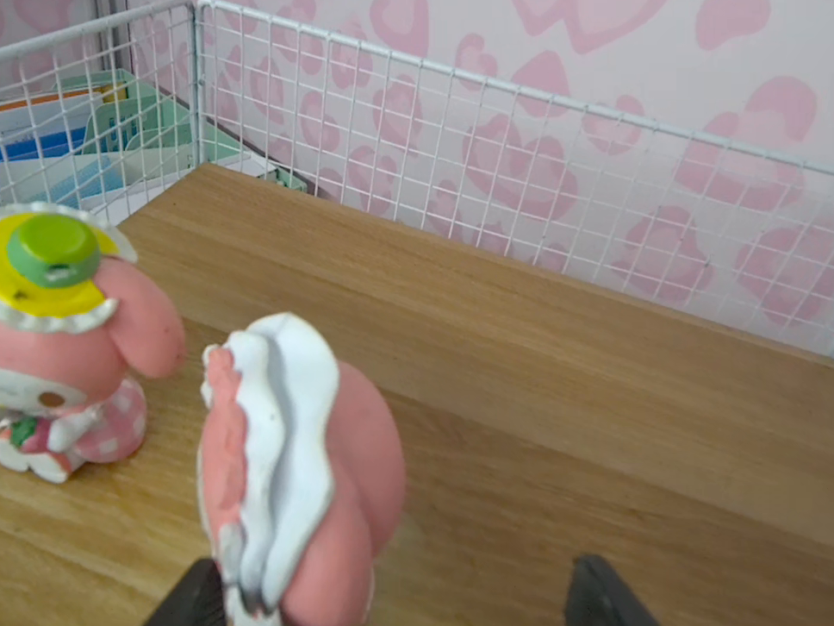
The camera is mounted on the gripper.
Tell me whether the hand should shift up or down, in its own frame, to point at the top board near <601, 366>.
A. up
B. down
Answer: B
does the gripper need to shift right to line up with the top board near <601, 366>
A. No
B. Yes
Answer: B
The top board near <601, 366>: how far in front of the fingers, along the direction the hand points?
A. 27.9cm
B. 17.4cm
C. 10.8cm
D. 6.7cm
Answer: C
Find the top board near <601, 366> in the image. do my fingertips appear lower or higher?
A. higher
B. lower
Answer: B
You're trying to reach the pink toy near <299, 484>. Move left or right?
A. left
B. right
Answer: A
